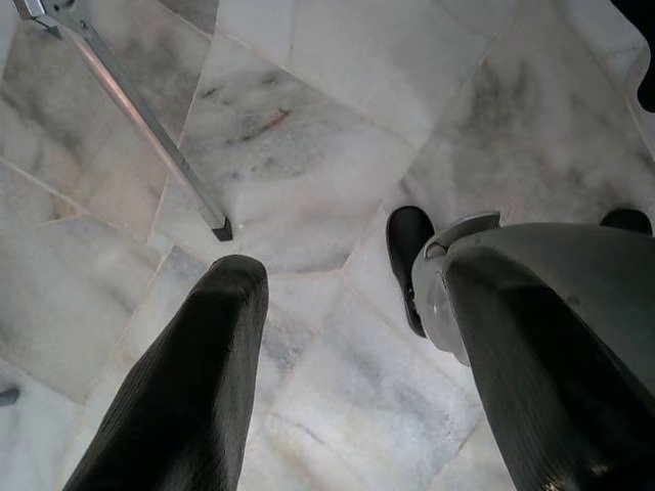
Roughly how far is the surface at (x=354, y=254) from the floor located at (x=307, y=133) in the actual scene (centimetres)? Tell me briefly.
Somewhere around 19.6 centimetres.
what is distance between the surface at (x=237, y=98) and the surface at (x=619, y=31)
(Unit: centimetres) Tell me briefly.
It's about 55.2 centimetres.
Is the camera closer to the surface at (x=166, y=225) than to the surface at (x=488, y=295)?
No
